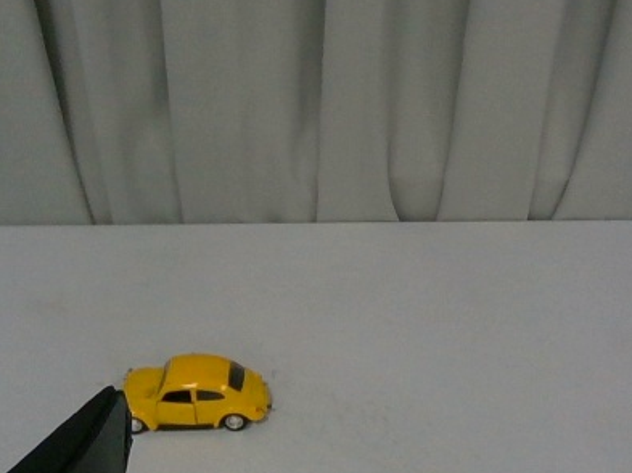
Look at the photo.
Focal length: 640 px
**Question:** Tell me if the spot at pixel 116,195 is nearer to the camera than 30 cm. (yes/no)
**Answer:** no

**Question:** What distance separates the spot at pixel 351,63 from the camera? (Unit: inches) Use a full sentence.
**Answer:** The depth of the spot at pixel 351,63 is 22.6 in.

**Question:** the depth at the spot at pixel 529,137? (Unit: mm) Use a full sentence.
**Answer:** The spot at pixel 529,137 is at a depth of 615 mm.

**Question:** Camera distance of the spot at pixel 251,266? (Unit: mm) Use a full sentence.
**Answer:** The spot at pixel 251,266 sits 636 mm from the camera.

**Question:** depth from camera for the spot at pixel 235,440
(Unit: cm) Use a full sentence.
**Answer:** Looking through the camera, the spot at pixel 235,440 is about 43.0 cm away.

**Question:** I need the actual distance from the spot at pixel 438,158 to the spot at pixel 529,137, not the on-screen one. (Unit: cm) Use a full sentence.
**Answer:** The direct distance between the spot at pixel 438,158 and the spot at pixel 529,137 works out to 8.8 cm.

